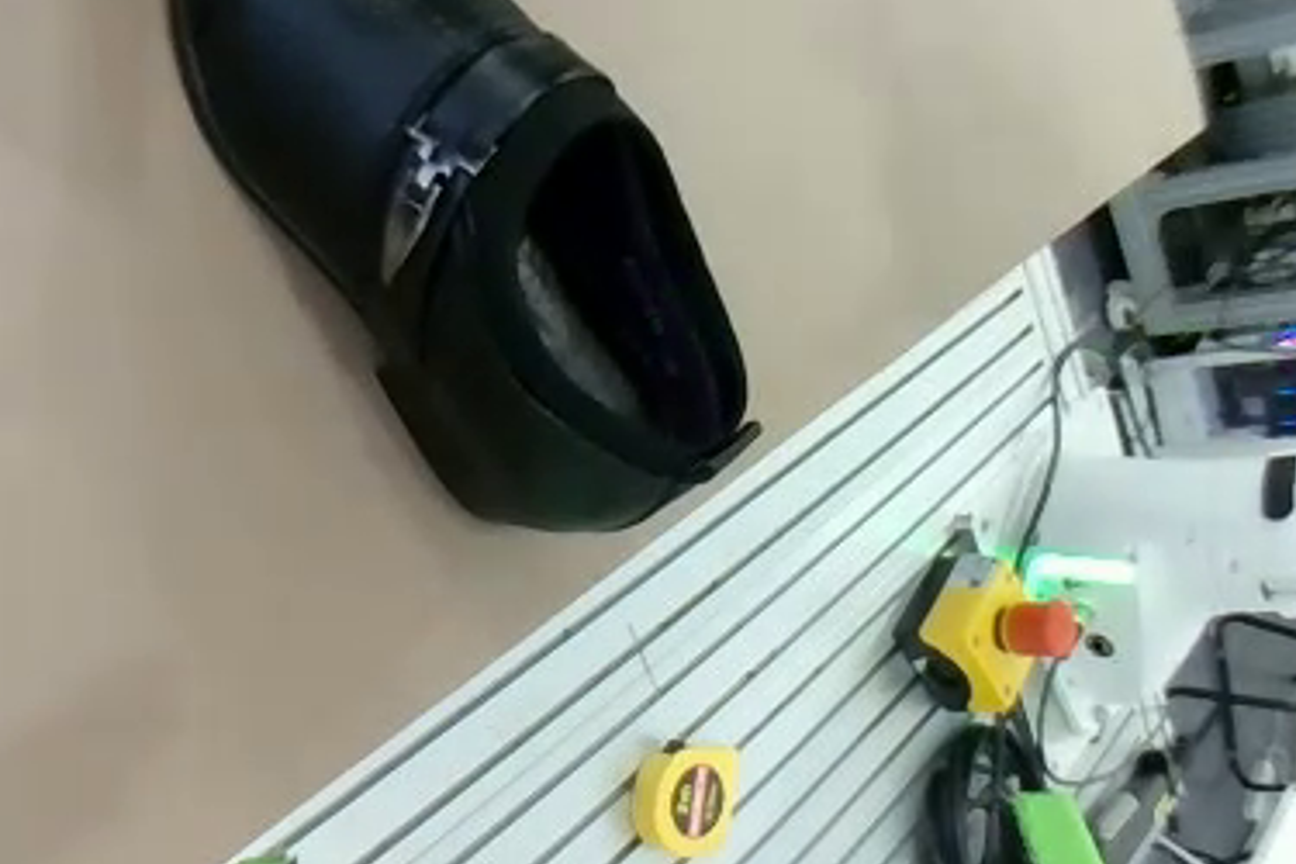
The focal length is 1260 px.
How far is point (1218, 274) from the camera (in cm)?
254.9
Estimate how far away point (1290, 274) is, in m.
2.469
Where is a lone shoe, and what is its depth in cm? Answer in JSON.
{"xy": [447, 226], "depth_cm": 32.3}
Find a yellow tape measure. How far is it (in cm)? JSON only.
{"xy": [689, 800], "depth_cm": 64.9}
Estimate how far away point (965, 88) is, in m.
0.640
